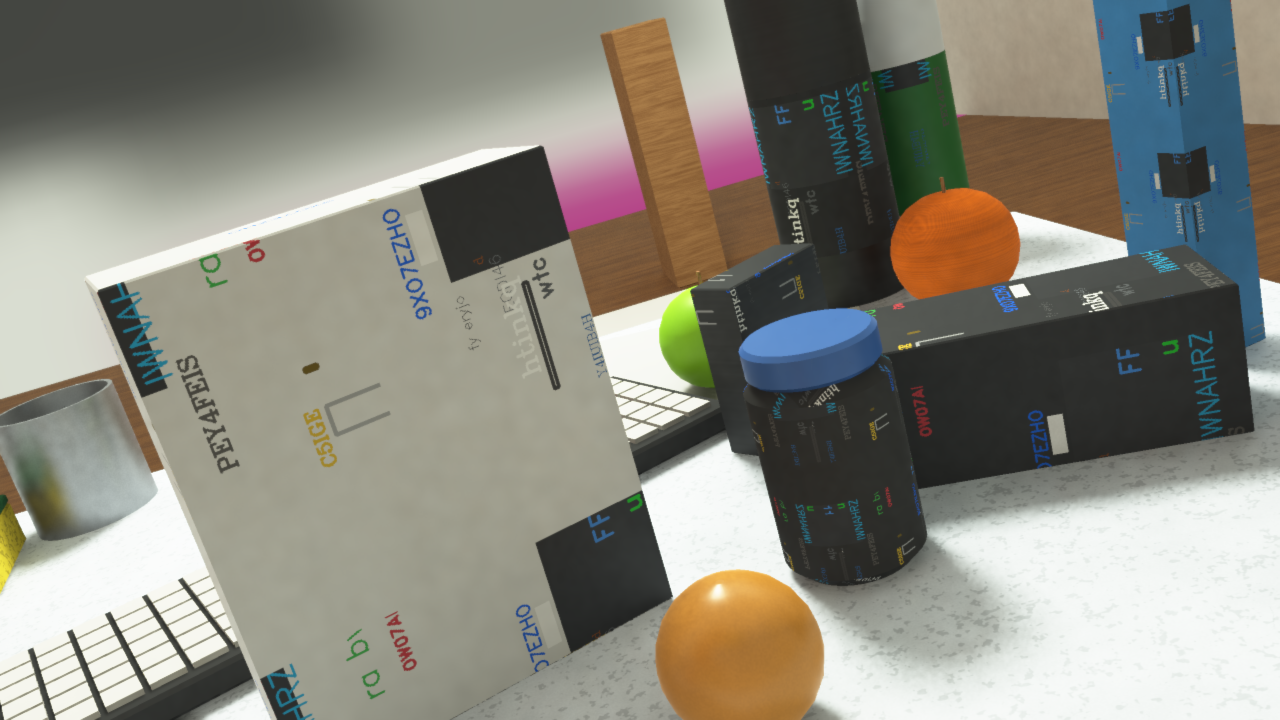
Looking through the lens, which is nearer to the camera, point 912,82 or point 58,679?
point 58,679

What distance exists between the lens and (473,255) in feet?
1.38

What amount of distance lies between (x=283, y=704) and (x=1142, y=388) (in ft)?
1.22

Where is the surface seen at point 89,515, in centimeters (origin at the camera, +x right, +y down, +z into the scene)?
(-38.0, 10.7, 78.0)

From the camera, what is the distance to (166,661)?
20.22 inches

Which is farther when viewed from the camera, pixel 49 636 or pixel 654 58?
pixel 654 58

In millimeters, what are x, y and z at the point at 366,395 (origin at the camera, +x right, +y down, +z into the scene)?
(-99, 13, 407)

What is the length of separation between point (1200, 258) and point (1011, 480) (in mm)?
132

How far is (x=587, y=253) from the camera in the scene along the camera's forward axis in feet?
15.27

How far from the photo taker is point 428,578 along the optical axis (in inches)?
16.87

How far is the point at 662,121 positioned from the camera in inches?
139.70

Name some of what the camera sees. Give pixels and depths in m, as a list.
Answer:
- ball (739, 650): 0.353 m
- box (393, 439): 0.414 m

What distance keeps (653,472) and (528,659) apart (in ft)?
0.60

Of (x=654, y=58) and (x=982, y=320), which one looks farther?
(x=654, y=58)

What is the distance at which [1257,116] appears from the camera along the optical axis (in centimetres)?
373.4

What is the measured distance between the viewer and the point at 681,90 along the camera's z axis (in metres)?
3.53

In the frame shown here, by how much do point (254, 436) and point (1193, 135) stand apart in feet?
1.44

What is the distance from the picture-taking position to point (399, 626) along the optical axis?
425 millimetres
